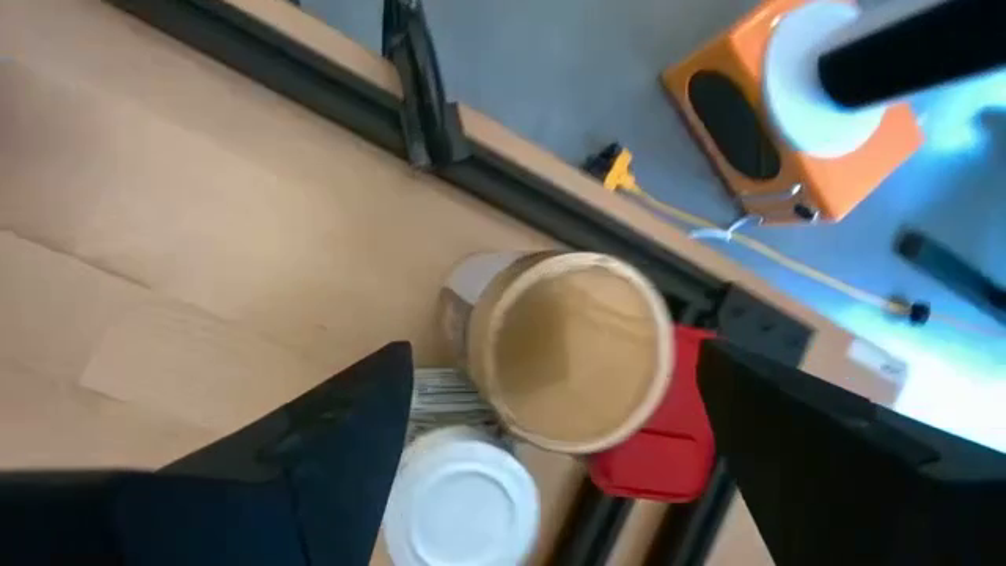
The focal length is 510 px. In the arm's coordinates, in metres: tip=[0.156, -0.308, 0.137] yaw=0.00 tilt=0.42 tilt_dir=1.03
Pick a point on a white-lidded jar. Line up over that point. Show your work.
White-lidded jar: pixel (462, 500)
Going straight down, the gripper lands at: (512, 349)
Gap right in the picture ≈ -0.013 m
Gap up in the picture ≈ -0.044 m
Picture right, in the arm's axes = (cos(yaw), sin(yaw)) = (cos(0.00), sin(0.00)) = (1.000, 0.000)
Picture up, in the arm's axes = (-sin(yaw), cos(yaw)) = (0.000, 1.000)
Move = gap right × picture right + gap up × picture up = -0.013 × (1.000, 0.000) + (-0.044) × (0.000, 1.000) = (-0.013, -0.044) m
Target = tip + move = (0.156, -0.308) + (-0.013, -0.044) = (0.143, -0.352) m
Distance to move = √((-0.013)² + (-0.044)²) = 0.046 m
Lined up already (within 0.02 m)? 0.046 ≥ 0.02, so no
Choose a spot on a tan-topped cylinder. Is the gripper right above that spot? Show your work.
Tan-topped cylinder: pixel (557, 319)
Going straight down, the gripper lands at: (512, 349)
Gap right in the picture ≈ 0.013 m
Gap up in the picture ≈ 0.008 m
Picture right, in the arm's axes = (cos(yaw), sin(yaw)) = (cos(0.00), sin(0.00)) = (1.000, 0.000)
Picture up, in the arm's axes = (-sin(yaw), cos(yaw)) = (0.000, 1.000)
Move = gap right × picture right + gap up × picture up = 0.013 × (1.000, 0.000) + 0.008 × (0.000, 1.000) = (0.013, 0.008) m
Target = tip + move = (0.156, -0.308) + (0.013, 0.008) = (0.169, -0.300) m
Distance to move = √(0.013² + 0.008²) = 0.015 m
Lined up (within 0.02 m)? 0.015 < 0.02, so yes
